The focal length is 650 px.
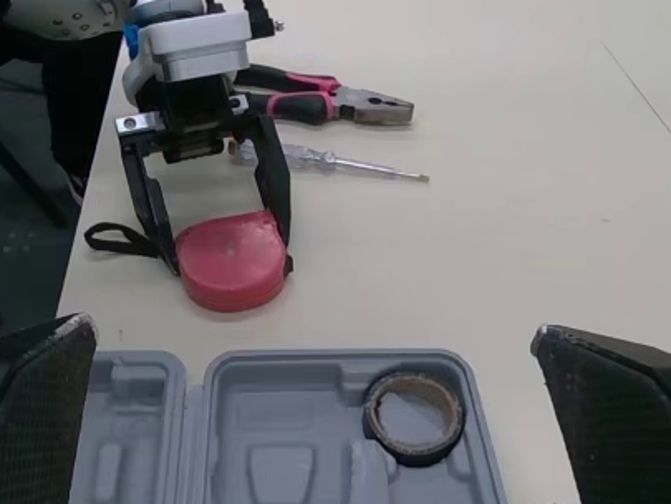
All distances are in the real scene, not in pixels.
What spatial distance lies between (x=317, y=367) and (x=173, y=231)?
5.96 inches

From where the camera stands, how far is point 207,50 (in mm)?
322

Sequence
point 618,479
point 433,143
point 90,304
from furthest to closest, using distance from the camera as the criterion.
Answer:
1. point 433,143
2. point 90,304
3. point 618,479

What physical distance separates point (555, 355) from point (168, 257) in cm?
28.8

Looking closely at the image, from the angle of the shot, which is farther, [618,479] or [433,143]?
[433,143]

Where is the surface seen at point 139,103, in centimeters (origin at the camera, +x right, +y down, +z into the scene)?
(-11.3, -8.6, 37.2)

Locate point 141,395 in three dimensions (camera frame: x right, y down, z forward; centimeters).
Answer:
(-8.7, 6.5, 28.2)

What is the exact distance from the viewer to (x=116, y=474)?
25.6 cm

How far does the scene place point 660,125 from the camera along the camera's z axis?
51.6 centimetres

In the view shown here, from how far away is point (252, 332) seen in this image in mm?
353

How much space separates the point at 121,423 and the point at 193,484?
0.162 ft

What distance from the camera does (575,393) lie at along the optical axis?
0.095 meters

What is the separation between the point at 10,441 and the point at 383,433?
22.4 cm

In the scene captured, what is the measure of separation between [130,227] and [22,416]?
341mm

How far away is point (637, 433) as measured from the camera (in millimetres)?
78

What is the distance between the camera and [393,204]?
1.412 feet

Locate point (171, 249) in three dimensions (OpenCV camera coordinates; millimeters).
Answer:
(-93, -1, 360)

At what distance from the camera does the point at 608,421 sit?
0.085 meters

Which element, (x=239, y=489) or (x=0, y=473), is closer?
(x=0, y=473)

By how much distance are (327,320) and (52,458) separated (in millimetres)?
288

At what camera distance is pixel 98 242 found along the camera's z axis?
37.6cm

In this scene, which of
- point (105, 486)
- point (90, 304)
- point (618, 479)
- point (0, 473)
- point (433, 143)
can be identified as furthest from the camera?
point (433, 143)

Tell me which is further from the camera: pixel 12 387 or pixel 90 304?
pixel 90 304
